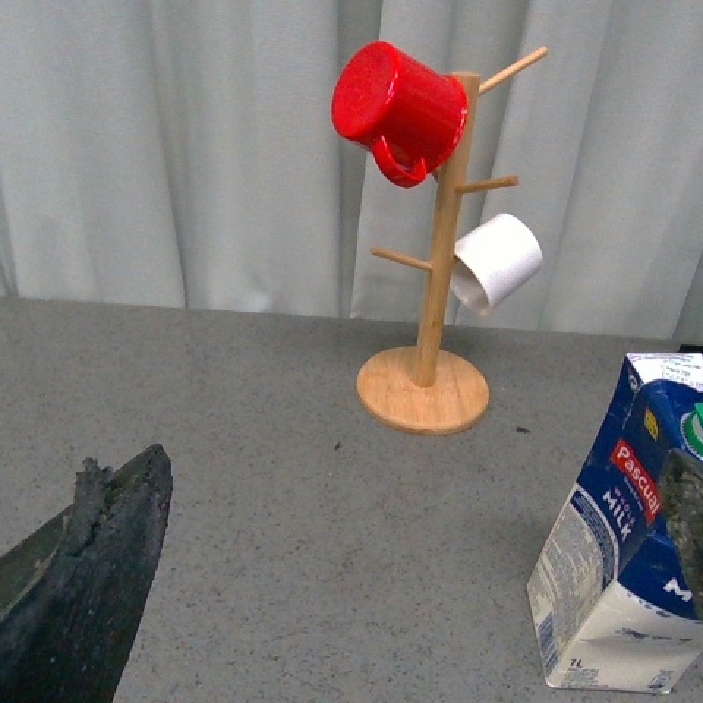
If the photo were flipped horizontally, which side would the small smooth white cup at (x=498, y=255) be on, right or left? -> Left
If you slide a card upward over the picture from the bottom, which of the red mug at (x=404, y=110) or the wooden mug tree at (x=421, y=388) disappears sooner? -> The wooden mug tree
